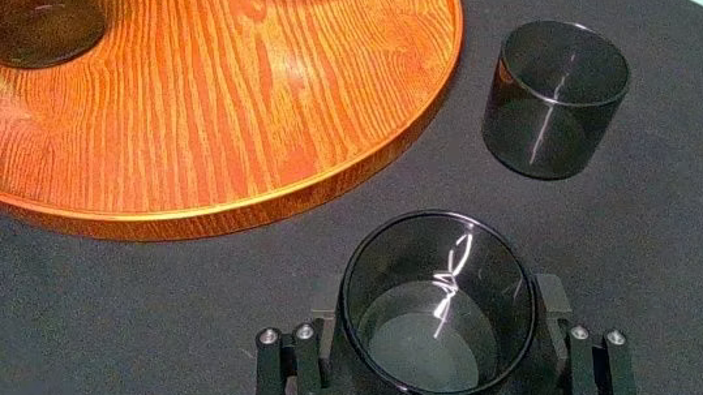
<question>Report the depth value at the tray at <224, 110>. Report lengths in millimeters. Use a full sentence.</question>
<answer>The tray at <224, 110> lies at roughly 286mm from the camera.</answer>
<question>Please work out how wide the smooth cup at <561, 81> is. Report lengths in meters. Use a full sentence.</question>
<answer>For the smooth cup at <561, 81>, the width is 0.060m.</answer>
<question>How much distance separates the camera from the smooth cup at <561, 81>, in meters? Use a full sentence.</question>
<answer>From where the picture was taken, the smooth cup at <561, 81> is about 0.297m away.</answer>
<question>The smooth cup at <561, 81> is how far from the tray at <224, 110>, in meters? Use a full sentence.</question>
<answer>A straight line from the tray at <224, 110> to the smooth cup at <561, 81> would be 0.192m long.</answer>
